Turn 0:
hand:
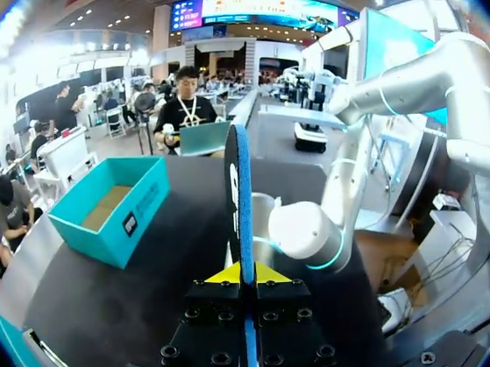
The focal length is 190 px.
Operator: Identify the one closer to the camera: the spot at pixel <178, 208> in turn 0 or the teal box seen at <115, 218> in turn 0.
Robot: The teal box seen at <115, 218> in turn 0
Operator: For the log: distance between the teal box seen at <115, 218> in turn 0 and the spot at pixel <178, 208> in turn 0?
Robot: About 0.25 metres
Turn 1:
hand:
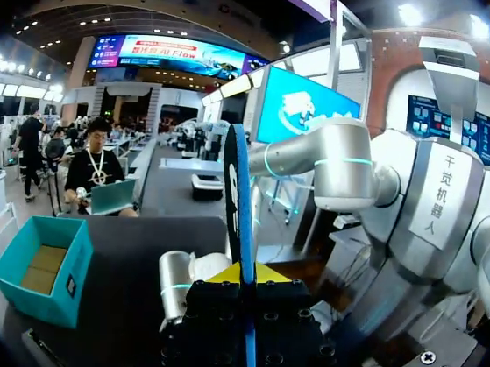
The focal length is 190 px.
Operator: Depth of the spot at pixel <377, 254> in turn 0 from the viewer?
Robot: About 1.23 metres
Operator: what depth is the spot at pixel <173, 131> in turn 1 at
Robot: About 6.15 metres
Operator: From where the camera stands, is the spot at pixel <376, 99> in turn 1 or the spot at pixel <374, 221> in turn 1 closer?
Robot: The spot at pixel <374, 221> in turn 1
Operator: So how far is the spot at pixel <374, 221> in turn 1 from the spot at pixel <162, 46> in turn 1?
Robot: About 6.65 metres
